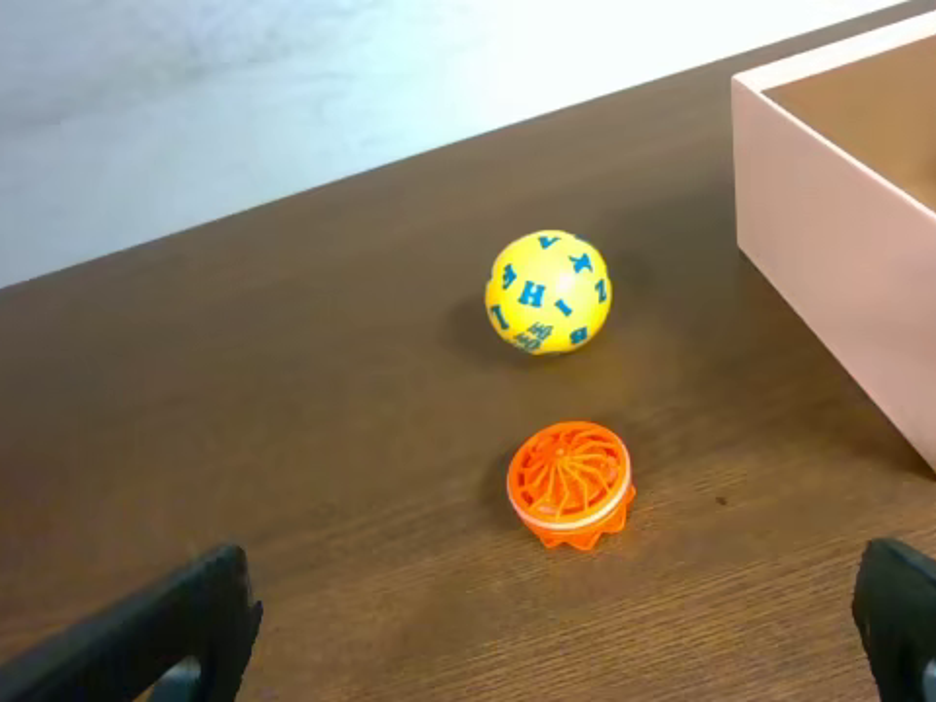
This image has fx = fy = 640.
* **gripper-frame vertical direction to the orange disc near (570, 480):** Down.
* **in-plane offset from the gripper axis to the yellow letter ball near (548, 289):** 0.006 m to the left, then 0.034 m down.
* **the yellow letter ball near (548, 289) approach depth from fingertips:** 0.215 m.
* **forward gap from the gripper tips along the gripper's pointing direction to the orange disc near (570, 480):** 0.136 m.
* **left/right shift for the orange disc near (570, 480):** 0.004 m to the right.
